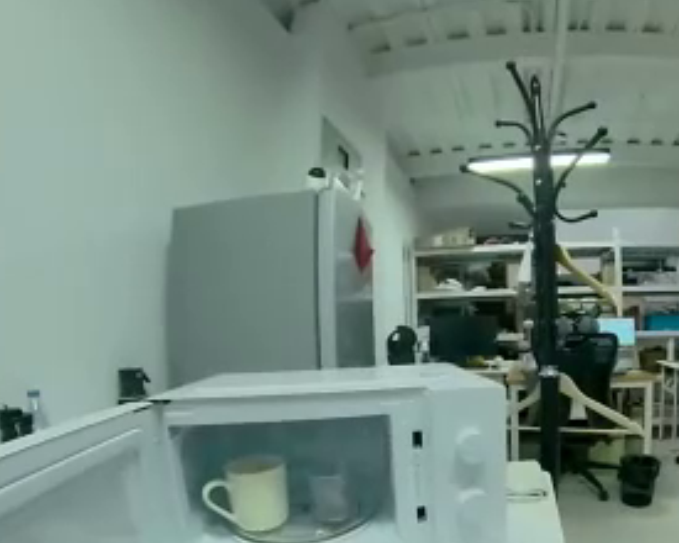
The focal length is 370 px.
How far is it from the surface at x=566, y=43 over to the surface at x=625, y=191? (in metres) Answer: 2.13 m
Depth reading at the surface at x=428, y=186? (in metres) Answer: 4.12 m
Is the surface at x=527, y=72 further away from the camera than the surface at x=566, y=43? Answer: yes
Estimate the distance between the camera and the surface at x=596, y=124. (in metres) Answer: 2.75 m
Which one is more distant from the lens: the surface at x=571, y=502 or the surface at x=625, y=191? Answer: the surface at x=625, y=191
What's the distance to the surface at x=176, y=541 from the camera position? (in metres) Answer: 0.40 m
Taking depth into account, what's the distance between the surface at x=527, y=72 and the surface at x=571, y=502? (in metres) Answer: 2.91 m
